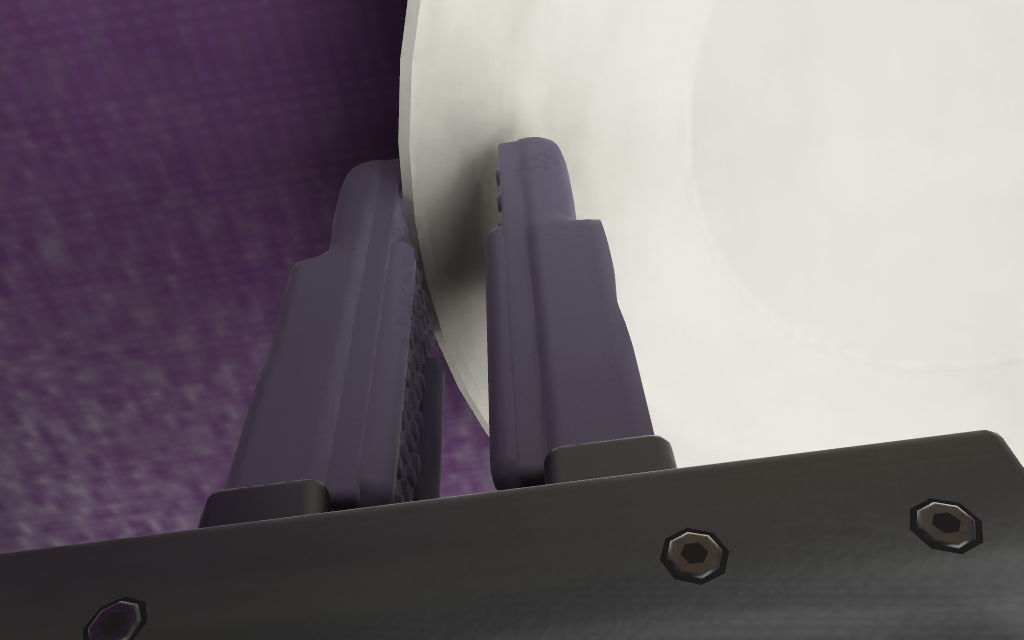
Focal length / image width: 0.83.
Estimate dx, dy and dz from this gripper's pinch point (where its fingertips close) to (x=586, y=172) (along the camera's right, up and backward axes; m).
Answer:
(0.023, 0.011, -0.015)

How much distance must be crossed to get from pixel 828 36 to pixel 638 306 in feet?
0.217

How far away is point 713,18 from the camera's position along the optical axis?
0.519ft

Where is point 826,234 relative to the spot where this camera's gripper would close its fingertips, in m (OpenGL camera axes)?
(0.078, 0.001, -0.036)

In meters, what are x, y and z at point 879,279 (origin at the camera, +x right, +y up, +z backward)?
(0.085, 0.009, -0.197)

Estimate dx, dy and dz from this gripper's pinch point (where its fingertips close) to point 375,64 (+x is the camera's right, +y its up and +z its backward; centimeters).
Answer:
(-1.8, 3.2, -1.5)

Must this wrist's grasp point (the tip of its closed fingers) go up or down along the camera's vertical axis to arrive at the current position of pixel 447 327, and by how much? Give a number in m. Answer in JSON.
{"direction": "down", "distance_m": 0.019}

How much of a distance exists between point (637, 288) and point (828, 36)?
62 mm

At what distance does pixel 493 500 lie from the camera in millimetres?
68

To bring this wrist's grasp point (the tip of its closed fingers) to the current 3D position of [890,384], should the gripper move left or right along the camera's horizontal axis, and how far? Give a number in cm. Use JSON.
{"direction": "right", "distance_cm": 10.4}

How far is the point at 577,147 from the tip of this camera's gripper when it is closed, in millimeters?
28

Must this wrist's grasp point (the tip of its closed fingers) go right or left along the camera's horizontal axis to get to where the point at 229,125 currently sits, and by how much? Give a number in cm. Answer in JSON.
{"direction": "left", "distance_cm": 4.9}

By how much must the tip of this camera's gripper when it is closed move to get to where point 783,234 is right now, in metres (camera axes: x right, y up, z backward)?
(0.068, 0.001, -0.036)

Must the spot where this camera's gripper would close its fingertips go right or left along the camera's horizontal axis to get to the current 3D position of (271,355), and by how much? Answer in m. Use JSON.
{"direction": "left", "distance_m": 0.021}

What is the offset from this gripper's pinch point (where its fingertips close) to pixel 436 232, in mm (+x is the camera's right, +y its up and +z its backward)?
(-4, -4, 12)

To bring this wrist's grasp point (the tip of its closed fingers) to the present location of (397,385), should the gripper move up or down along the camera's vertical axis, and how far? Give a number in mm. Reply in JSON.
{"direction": "down", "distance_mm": 26}

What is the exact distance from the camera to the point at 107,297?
19.7cm

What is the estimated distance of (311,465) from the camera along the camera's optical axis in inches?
3.43

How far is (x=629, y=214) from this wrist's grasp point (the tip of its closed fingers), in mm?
41

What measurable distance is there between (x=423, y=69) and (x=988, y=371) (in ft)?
0.557
